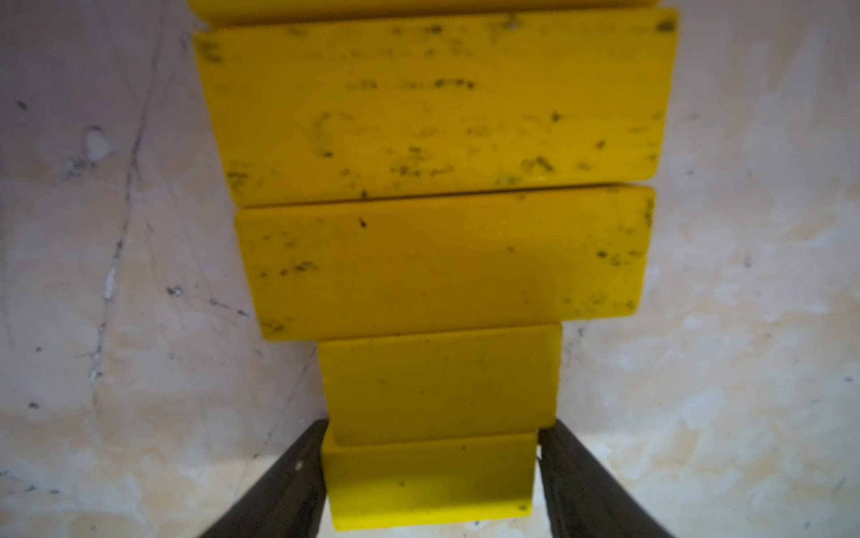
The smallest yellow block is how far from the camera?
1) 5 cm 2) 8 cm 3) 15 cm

2

